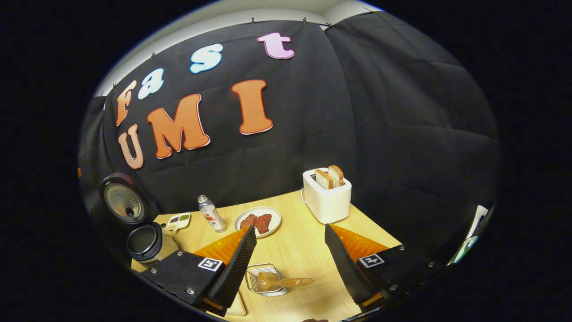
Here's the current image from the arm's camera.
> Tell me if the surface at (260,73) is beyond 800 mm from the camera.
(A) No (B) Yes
A
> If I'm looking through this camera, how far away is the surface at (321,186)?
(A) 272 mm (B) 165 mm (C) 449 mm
C
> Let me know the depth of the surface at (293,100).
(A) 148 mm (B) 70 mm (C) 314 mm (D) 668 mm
D
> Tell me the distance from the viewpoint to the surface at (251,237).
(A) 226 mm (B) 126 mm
B
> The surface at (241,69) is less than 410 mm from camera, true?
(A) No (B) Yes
A
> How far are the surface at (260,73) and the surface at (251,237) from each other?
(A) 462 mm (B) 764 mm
B
